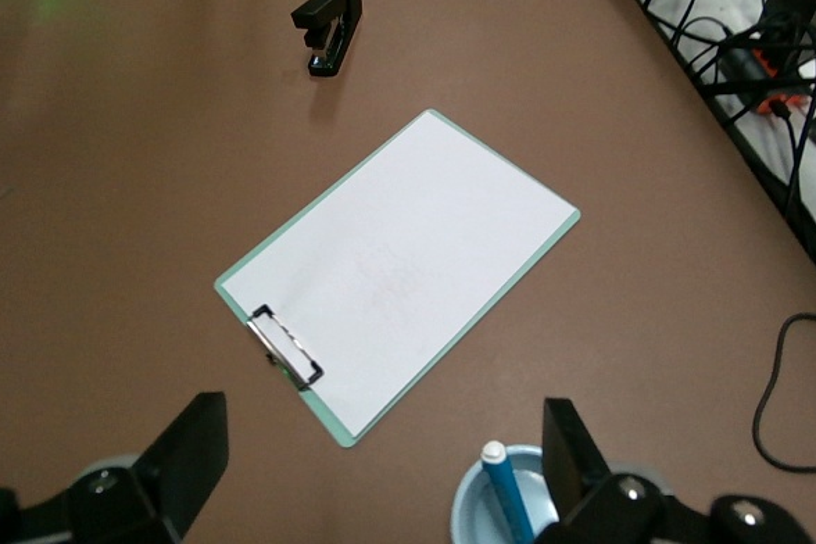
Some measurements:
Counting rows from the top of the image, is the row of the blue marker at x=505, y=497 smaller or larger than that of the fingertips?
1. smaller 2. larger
2
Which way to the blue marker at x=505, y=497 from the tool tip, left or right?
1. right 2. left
1
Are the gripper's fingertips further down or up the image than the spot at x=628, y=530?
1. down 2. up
2
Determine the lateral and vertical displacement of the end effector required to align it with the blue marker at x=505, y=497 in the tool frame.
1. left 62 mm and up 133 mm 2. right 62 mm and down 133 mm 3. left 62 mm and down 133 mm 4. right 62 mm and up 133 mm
2
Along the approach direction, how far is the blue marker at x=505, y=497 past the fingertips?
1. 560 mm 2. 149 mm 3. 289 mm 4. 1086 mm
2
